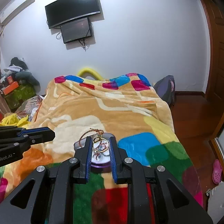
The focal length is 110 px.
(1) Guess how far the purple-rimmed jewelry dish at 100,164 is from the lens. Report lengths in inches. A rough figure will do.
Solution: about 7 inches
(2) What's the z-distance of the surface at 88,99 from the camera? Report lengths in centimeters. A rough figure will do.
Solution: about 43 centimeters
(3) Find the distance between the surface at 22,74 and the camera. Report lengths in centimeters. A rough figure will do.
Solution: about 114 centimeters
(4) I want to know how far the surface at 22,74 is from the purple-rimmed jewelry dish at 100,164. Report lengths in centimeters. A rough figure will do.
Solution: about 178 centimeters
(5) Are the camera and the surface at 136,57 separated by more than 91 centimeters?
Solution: yep
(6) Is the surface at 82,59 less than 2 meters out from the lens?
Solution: yep
